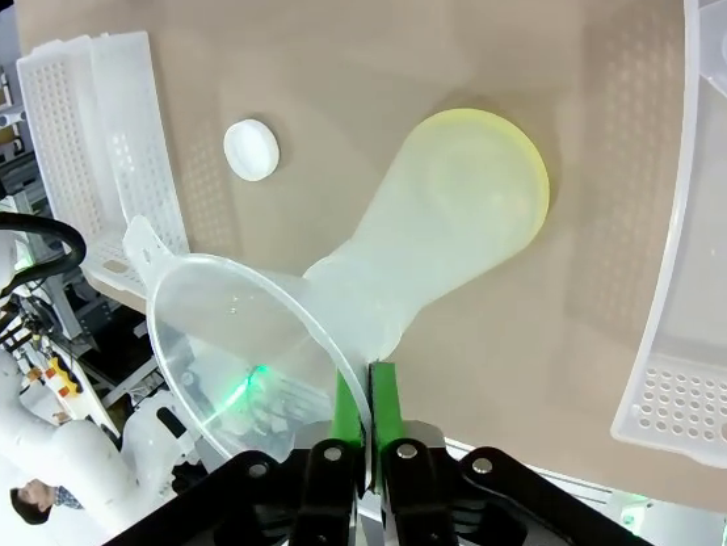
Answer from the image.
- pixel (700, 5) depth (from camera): 182 mm
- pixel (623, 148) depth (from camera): 249 mm
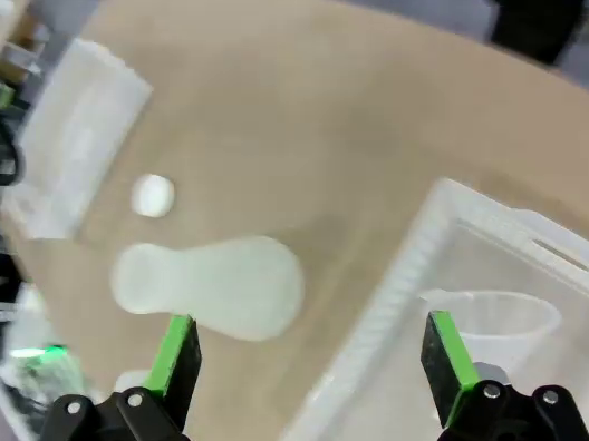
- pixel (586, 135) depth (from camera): 290 mm
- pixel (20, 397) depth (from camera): 716 mm
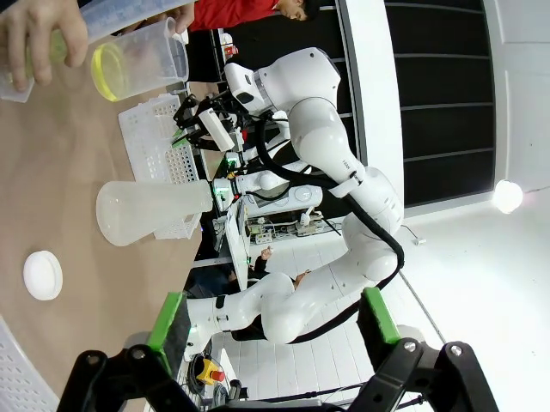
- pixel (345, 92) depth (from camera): 4352 mm
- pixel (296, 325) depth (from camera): 798 mm
